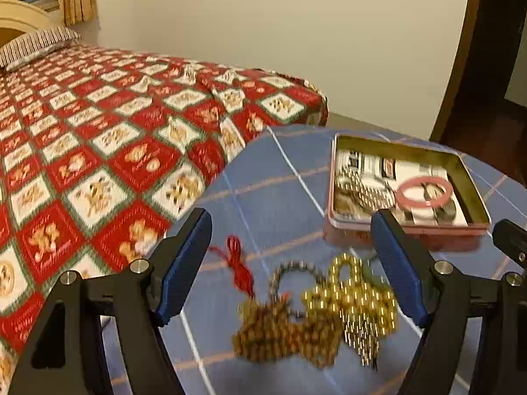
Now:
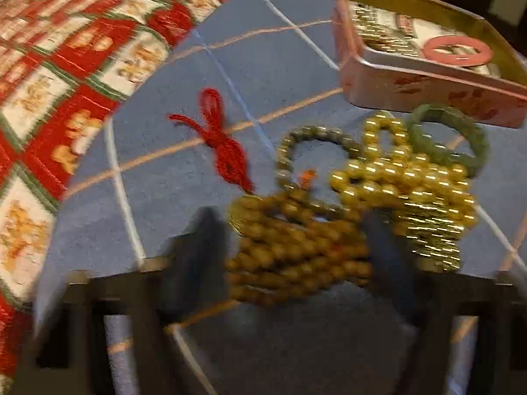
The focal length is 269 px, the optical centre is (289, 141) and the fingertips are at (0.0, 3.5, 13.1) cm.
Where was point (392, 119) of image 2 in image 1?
[353, 256]
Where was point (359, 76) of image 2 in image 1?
[331, 230]
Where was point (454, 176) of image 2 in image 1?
[384, 300]
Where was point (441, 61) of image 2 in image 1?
[407, 204]
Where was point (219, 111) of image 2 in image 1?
[238, 249]
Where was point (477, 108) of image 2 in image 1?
[427, 243]
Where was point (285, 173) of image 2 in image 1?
[274, 291]
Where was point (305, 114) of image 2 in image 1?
[294, 250]
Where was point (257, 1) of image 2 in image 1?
[272, 148]
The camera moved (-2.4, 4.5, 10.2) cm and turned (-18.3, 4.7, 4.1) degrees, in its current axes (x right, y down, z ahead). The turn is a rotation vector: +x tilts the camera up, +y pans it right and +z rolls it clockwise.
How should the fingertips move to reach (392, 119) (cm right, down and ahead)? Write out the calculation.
Same point in image 1: (353, 256)
Lens distortion: large, but it mostly cancels out here
Without the rotation = (353, 256) rotated by (18.3, -4.7, -4.1) degrees = (330, 159)
Parallax in x = 330 - 392 = -62 px
Pixels from centre = 330 - 289 = 41 px
Depth = (focal length * move right - pixels from centre * move ahead) / parallax = (269 * (-2.4) - 41 * 10.2) / (-62) = (-645.6 - 418.2) / (-62) = -1063.8 / (-62) = 17.2 cm
Right of the camera ~ 6.9 cm
Down from the camera ~ -1.4 cm
From the fingertips = (right, down, depth) - fingertips = (6.9, -1.4, 17.2) - (0.0, 3.5, 13.1) = (6.9, -4.9, 4.1) cm
Would the fingertips close on that exact spot? no
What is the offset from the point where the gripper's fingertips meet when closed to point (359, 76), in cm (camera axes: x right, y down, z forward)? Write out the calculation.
Same point in image 1: (331, 230)
Lens distortion: too large to triangulate
Depth by eye ~ 17.4 cm
Right of the camera ~ 4.7 cm
Down from the camera ~ -4.3 cm
From the fingertips = (right, down, depth) - fingertips = (4.7, -4.3, 17.4) - (0.0, 3.5, 13.1) = (4.7, -7.8, 4.3) cm
Would the fingertips close on that exact spot? no
